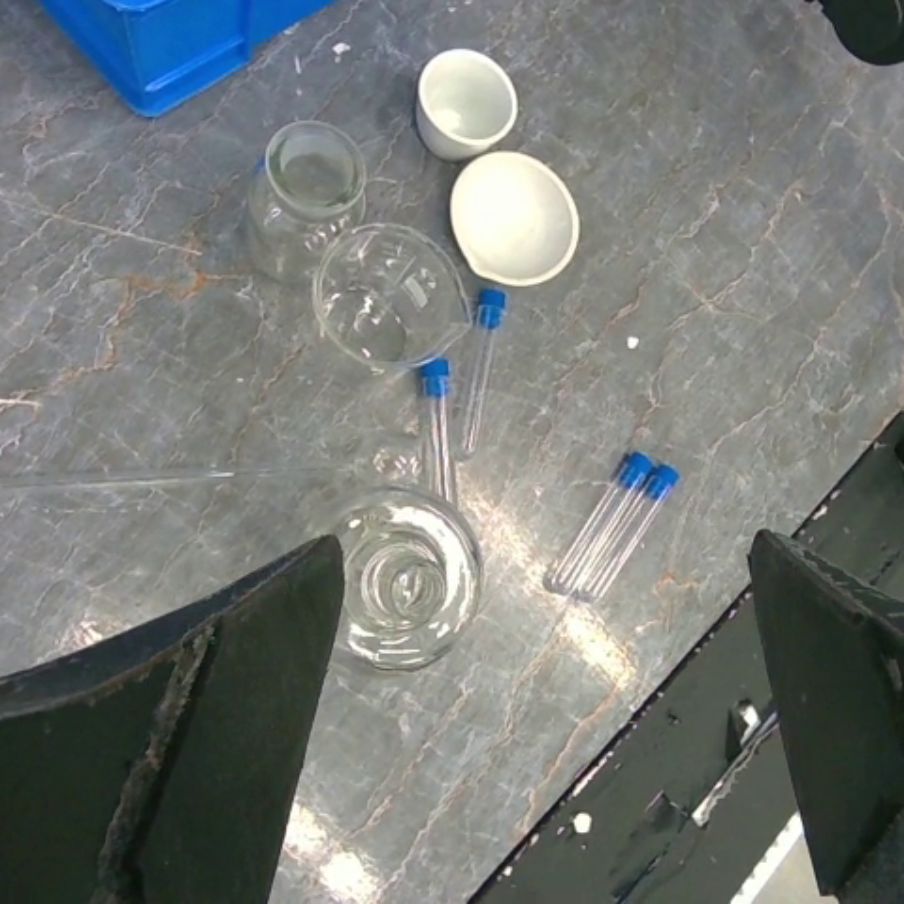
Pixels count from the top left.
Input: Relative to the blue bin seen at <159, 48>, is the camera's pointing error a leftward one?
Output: No.
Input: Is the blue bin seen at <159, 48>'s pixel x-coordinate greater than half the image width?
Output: No.
